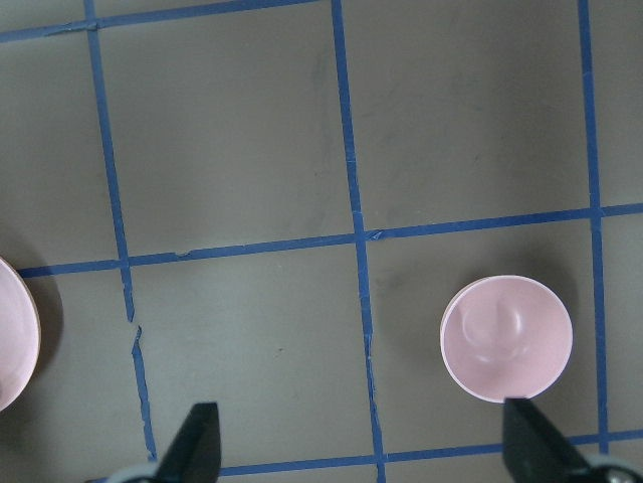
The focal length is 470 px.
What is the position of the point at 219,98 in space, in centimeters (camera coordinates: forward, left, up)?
(45.3, 10.0, 14.1)

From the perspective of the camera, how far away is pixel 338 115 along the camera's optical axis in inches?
17.79

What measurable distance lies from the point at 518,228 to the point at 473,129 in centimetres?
10.8

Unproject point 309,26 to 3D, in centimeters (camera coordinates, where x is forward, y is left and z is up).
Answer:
(44.3, 1.2, 20.6)

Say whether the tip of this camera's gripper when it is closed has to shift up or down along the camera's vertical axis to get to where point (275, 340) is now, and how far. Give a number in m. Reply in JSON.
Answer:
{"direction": "down", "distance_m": 0.042}

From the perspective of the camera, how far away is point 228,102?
0.453 meters

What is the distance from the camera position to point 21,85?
0.457 meters

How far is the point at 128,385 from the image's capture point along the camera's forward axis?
48.7 centimetres

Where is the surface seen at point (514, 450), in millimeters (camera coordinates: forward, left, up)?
(137, -57, -61)

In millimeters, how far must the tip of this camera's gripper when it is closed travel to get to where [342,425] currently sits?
352

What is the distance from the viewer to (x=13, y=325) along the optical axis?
0.478 m

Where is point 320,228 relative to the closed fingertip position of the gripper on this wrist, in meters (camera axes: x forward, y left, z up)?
(0.304, 0.014, 0.072)

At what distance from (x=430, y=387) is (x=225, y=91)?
36.1 centimetres

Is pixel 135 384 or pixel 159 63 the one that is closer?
pixel 159 63

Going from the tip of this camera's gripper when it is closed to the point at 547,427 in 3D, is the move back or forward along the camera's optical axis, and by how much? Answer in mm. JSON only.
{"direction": "back", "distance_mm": 36}

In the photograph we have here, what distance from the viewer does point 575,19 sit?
0.436 m

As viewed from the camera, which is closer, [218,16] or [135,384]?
[218,16]

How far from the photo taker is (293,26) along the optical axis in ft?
1.456

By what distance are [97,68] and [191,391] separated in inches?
13.24

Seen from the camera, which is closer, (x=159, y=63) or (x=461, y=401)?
(x=159, y=63)

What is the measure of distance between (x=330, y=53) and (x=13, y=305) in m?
0.405

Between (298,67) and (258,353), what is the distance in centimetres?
28.7

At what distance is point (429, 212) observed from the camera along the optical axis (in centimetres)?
46.0

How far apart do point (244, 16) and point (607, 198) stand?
15.45 inches

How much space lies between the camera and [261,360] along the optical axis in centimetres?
48.1
